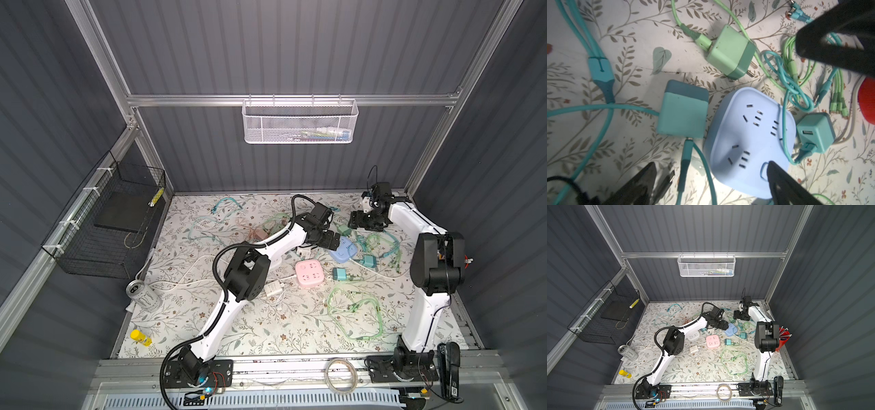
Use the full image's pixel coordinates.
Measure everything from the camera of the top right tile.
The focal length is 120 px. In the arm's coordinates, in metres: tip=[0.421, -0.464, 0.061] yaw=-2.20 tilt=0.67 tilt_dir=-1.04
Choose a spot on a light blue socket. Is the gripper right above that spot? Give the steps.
Light blue socket: pixel (751, 142)
Going straight down, the gripper lands at: (704, 162)
Gap right in the image: about 0.048 m
Gap up in the image: about 0.015 m
Image right, in the arm's axes = (cos(yaw), sin(yaw)) = (cos(-2.20), sin(-2.20)) = (-0.589, -0.808)
Image up, in the arm's axes = (-sin(yaw), cos(yaw)) = (0.808, -0.589)
Move = gap right * image right + gap up * image up = 0.048 * (-0.589, -0.808) + 0.015 * (0.808, -0.589) = (-0.016, -0.048) m
Target = tip + move = (0.421, -0.464) + (-0.016, -0.048) = (0.405, -0.512) m
Length of the move = sqrt((-0.016)^2 + (-0.048)^2) = 0.051 m
Lined up (within 0.02 m)? 0.051 >= 0.02, so no
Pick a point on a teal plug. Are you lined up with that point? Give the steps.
Teal plug: pixel (683, 110)
Going straight down, the gripper lands at: (704, 162)
Gap right in the image: about -0.022 m
Gap up in the image: about 0.045 m
Image right, in the arm's axes = (cos(yaw), sin(yaw)) = (cos(-2.20), sin(-2.20)) = (-0.589, -0.808)
Image up, in the arm's axes = (-sin(yaw), cos(yaw)) = (0.808, -0.589)
Move = gap right * image right + gap up * image up = -0.022 * (-0.589, -0.808) + 0.045 * (0.808, -0.589) = (0.049, -0.009) m
Target = tip + move = (0.421, -0.464) + (0.049, -0.009) = (0.470, -0.473) m
Length of the move = sqrt(0.049^2 + (-0.009)^2) = 0.050 m
Lined up (within 0.02 m)? 0.050 >= 0.02, so no
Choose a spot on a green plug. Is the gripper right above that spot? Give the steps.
Green plug: pixel (729, 51)
Going straight down, the gripper lands at: (704, 162)
Gap right in the image: about 0.025 m
Gap up in the image: about 0.105 m
Image right, in the arm's axes = (cos(yaw), sin(yaw)) = (cos(-2.20), sin(-2.20)) = (-0.589, -0.808)
Image up, in the arm's axes = (-sin(yaw), cos(yaw)) = (0.808, -0.589)
Move = gap right * image right + gap up * image up = 0.025 * (-0.589, -0.808) + 0.105 * (0.808, -0.589) = (0.070, -0.082) m
Target = tip + move = (0.421, -0.464) + (0.070, -0.082) = (0.491, -0.546) m
Length of the move = sqrt(0.070^2 + (-0.082)^2) = 0.108 m
Lined up (within 0.02 m)? 0.108 >= 0.02, so no
